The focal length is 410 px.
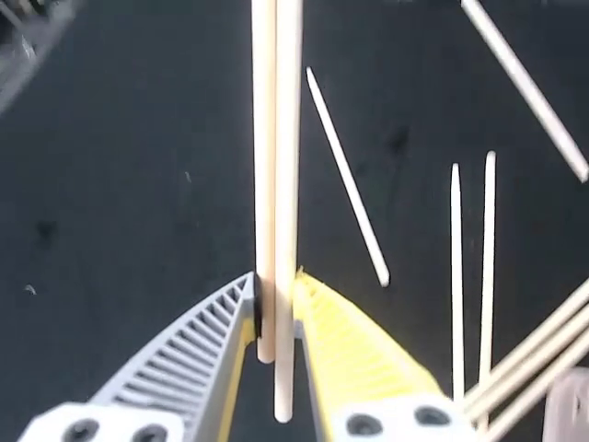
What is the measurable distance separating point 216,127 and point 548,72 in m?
0.27

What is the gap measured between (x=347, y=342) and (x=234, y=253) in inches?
8.47

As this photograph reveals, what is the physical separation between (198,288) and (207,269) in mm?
16

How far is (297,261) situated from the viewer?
0.30 meters

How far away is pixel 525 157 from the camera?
302mm

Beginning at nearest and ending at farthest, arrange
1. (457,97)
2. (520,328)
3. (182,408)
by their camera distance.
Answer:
(182,408) → (520,328) → (457,97)

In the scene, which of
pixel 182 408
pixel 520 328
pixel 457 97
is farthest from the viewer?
pixel 457 97

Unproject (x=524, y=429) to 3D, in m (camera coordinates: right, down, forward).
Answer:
(0.125, 0.113, 0.225)

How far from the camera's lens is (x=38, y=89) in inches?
17.13

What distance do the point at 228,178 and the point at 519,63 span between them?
0.25m

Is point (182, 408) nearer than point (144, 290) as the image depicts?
Yes

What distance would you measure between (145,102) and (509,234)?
1.088 feet

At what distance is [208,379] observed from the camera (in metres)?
0.09

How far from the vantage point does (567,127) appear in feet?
1.00

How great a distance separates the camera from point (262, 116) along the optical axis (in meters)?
0.11

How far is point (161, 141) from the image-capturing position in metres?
0.37

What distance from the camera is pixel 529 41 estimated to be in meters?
0.34

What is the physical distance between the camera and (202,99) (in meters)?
0.39

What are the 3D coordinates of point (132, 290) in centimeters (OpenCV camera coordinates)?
(-11.8, 5.1, 30.7)

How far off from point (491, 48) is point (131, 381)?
376mm

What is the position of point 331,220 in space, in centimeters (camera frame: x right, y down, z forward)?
(2.8, -0.1, 30.6)

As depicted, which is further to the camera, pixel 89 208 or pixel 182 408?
pixel 89 208

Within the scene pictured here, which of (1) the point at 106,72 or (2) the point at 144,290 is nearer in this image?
(2) the point at 144,290
